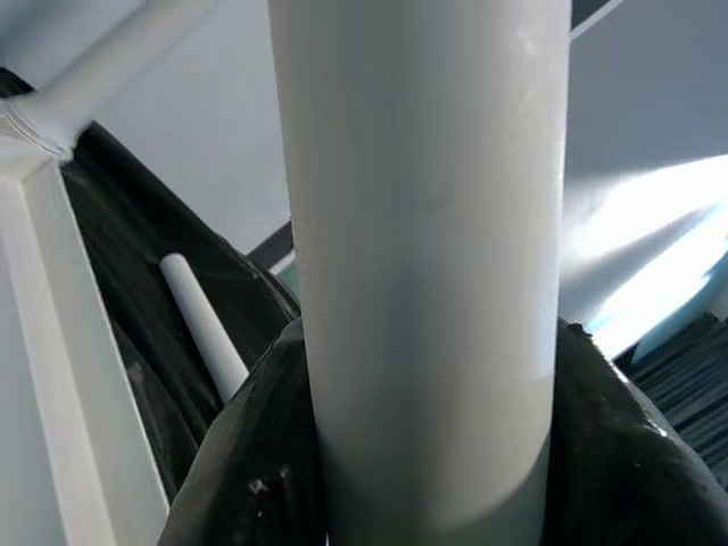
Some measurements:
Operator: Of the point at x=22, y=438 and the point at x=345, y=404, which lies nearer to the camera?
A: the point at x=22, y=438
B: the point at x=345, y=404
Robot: B
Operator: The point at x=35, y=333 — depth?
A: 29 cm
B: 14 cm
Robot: A
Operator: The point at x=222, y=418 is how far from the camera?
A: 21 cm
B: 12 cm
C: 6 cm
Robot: C
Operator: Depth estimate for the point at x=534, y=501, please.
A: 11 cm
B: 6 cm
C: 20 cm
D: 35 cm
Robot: B
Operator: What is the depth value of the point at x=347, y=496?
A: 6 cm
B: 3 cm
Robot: A
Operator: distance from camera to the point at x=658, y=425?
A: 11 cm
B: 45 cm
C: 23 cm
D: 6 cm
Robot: D
